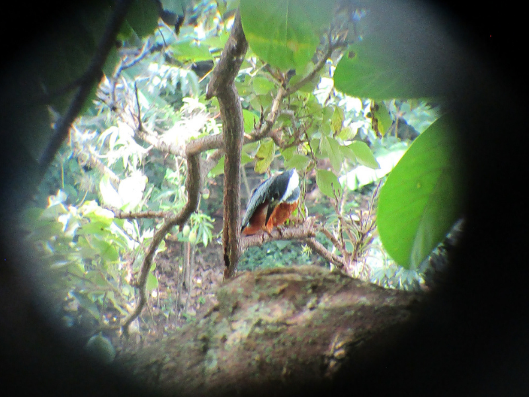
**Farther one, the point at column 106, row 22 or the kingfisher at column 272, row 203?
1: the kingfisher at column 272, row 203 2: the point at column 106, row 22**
1: the kingfisher at column 272, row 203

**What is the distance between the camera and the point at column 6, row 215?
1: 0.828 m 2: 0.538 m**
2: 0.538 m

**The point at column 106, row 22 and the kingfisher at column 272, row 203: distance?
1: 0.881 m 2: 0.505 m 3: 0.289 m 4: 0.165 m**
1: 0.881 m

